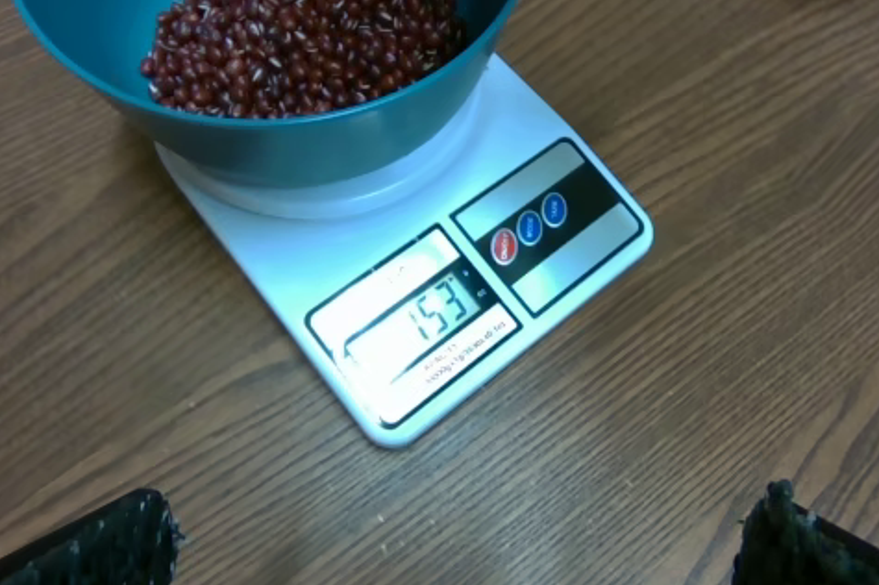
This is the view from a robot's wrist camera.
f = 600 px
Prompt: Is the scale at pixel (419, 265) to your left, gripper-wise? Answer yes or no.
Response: yes

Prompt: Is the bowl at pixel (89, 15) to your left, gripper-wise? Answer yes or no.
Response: yes

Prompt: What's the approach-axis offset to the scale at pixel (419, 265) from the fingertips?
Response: 6.1 inches

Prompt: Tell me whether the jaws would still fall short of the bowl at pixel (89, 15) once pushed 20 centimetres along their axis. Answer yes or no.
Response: no

